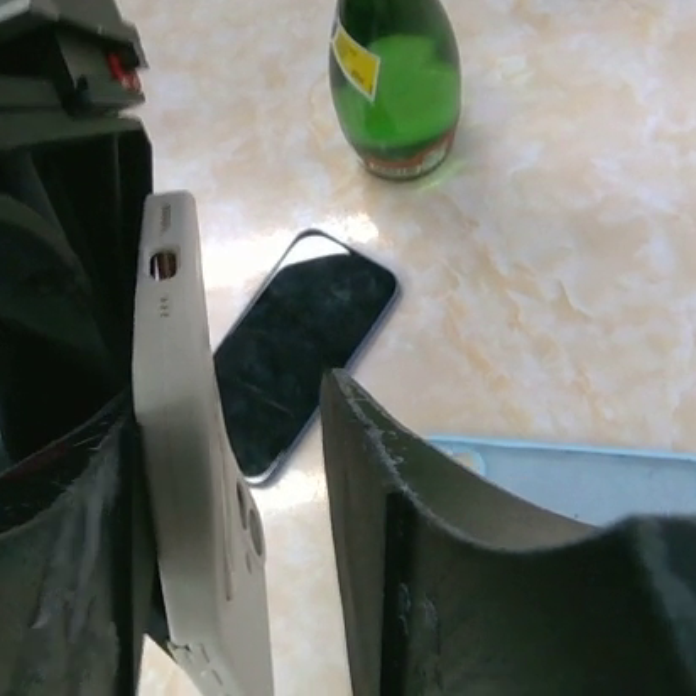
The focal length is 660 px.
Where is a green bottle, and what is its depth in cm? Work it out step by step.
Location: (396, 83)
Opposite edges: (333, 32), (451, 32)
Size in pixels = 451 - 333 = 118 px
True size ≈ 5.8 cm
Distance = focal length × true size / size in pixels = 660 × 5.8 / 118 = 32.4 cm
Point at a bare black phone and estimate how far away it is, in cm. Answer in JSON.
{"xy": [325, 298], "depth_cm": 38.8}
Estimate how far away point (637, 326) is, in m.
0.34
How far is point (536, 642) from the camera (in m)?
0.04
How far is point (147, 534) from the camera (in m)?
0.11
